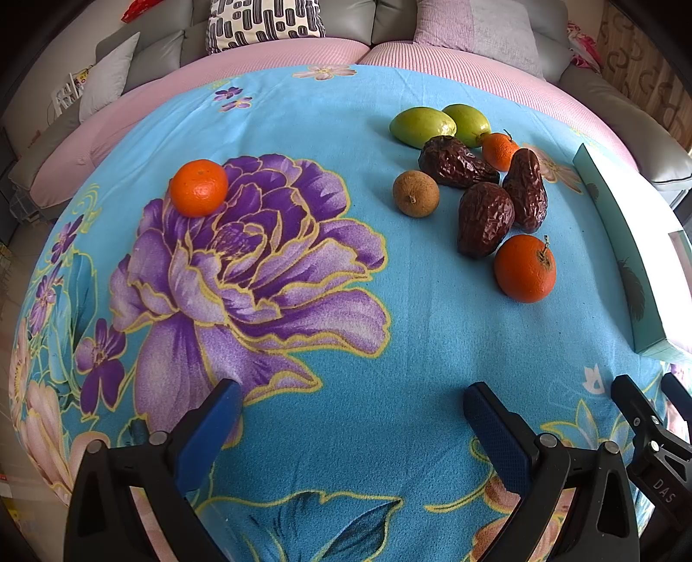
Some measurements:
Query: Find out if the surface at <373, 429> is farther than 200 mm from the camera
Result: no
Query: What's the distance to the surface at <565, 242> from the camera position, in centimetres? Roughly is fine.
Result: Somewhere near 14 cm.
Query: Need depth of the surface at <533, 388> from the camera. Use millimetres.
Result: 101 mm.
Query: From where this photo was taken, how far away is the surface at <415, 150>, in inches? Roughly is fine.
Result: The surface at <415, 150> sits about 7 in away.
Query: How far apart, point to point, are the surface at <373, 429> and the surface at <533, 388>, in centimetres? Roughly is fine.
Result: About 8 cm apart.
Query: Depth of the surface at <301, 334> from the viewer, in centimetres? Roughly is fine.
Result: 11 cm or so.
